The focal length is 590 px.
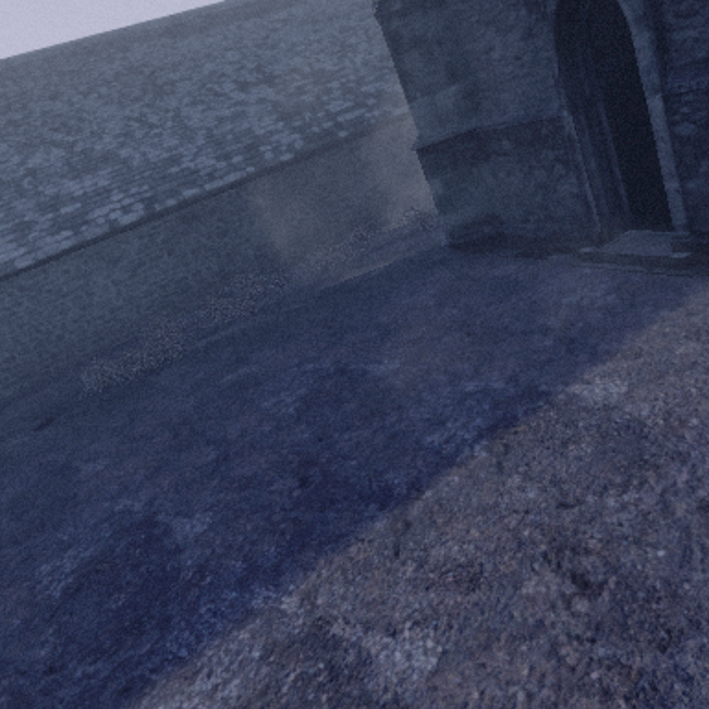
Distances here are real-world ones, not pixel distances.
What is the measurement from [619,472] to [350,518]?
2.51 meters

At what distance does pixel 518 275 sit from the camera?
9977mm

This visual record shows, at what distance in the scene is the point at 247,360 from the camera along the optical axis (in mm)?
11301

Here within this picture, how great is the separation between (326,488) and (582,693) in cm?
334

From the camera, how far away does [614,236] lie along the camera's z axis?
9224 millimetres

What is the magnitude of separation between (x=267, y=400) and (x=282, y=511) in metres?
2.94

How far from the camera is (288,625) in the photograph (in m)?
5.11

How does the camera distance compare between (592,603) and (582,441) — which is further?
(582,441)

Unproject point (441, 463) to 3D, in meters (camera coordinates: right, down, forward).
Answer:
(0.89, 1.07, 6.18)

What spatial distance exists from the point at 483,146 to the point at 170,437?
7.37 metres

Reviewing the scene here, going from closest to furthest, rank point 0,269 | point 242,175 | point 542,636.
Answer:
point 542,636 → point 0,269 → point 242,175

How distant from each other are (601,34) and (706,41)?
1.79 m

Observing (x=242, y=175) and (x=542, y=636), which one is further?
(x=242, y=175)

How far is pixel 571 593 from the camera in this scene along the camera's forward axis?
14.1 ft

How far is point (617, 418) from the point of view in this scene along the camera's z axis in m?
5.70

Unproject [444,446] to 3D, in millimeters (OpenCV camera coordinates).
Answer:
(968, 936, 6409)

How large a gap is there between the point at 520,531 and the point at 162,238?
14.0 metres

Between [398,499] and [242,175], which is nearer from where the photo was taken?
[398,499]

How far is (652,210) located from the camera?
8.72 meters

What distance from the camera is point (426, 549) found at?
5.22m

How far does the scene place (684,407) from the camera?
5463 mm

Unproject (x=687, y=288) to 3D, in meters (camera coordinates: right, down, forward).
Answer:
(4.31, -0.87, 7.37)

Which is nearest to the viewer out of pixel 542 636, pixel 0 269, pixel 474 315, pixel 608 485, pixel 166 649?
pixel 542 636
